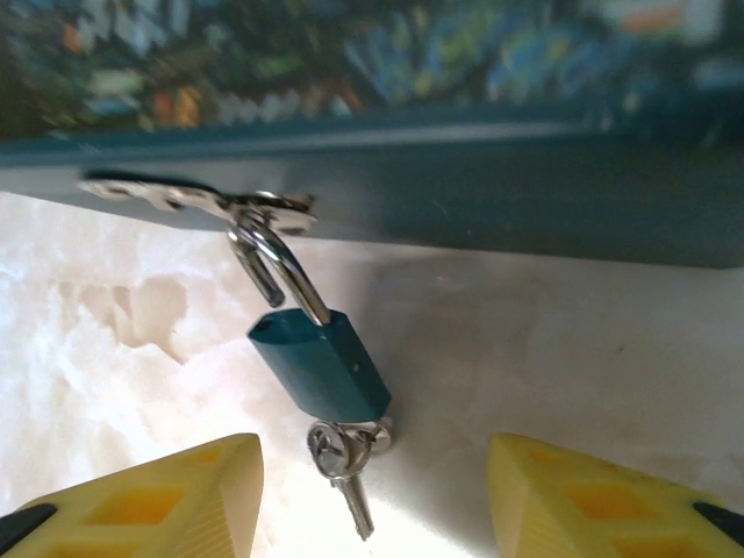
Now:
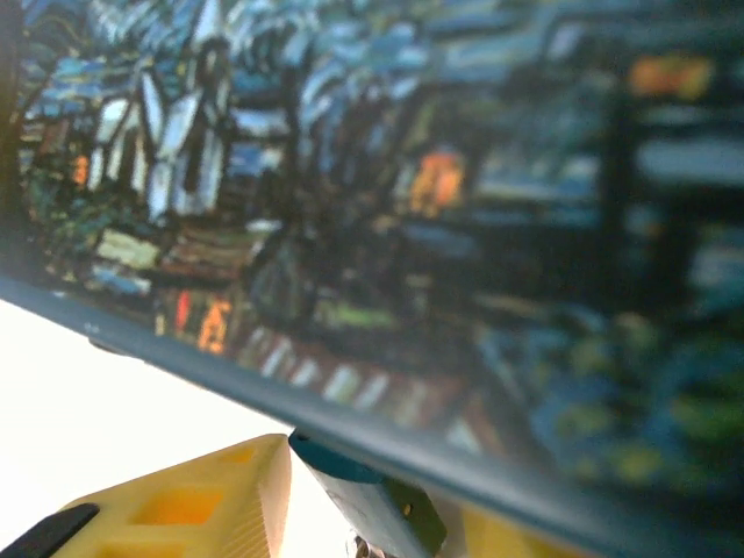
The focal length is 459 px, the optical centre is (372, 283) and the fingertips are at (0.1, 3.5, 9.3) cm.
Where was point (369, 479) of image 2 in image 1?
[313, 336]
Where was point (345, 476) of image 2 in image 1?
[295, 340]
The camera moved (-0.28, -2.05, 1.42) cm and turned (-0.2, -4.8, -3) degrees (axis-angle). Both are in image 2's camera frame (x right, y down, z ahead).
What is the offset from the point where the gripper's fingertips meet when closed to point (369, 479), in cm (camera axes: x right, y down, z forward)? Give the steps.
Same point in image 1: (313, 336)
Lens distortion: small
Corrected for the turn = (313, 336) rotated by (0.2, 4.8, 3) degrees = (349, 332)
Parallax in y = 332 - 479 = -147 px
Pixels from centre = 332 - 283 = 49 px
Depth = (focal length * move down - pixels from centre * move ahead) / parallax = (459 * (-2.05) - 49 * 1.42) / (-147) = (-940.95 - 69.58) / (-147) = -1010.53 / (-147) = 6.9 cm
Right of the camera = (x - centre x) * depth / focal length = (369 - 372) * 6.9 / 459 = 0.0 cm
Down from the camera = (y - centre y) * depth / focal length = (479 - 283) * 6.9 / 459 = 2.9 cm
From the fingertips = (right, down, depth) - fingertips = (0.0, 2.9, 6.9) - (0.1, 3.5, 9.3) = (-0.1, -0.6, -2.4) cm
If I closed now, would that point be between the fingertips? maybe
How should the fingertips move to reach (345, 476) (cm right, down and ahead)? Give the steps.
Same point in image 1: (295, 340)
Lens distortion: small
Corrected for the turn = (295, 340) rotated by (0.2, 4.8, 3) degrees = (331, 335)
Parallax in y = 335 - 476 = -141 px
Pixels from centre = 335 - 283 = 52 px
Depth = (focal length * move down - pixels from centre * move ahead) / parallax = (459 * (-2.05) - 52 * 1.42) / (-141) = (-940.95 - 73.84) / (-141) = -1014.79 / (-141) = 7.2 cm
Right of the camera = (x - centre x) * depth / focal length = (345 - 372) * 7.2 / 459 = -0.4 cm
Down from the camera = (y - centre y) * depth / focal length = (476 - 283) * 7.2 / 459 = 3.0 cm
From the fingertips = (right, down, depth) - fingertips = (-0.4, 3.0, 7.2) - (0.1, 3.5, 9.3) = (-0.5, -0.5, -2.1) cm
If I closed now, would that point be between the fingertips? maybe
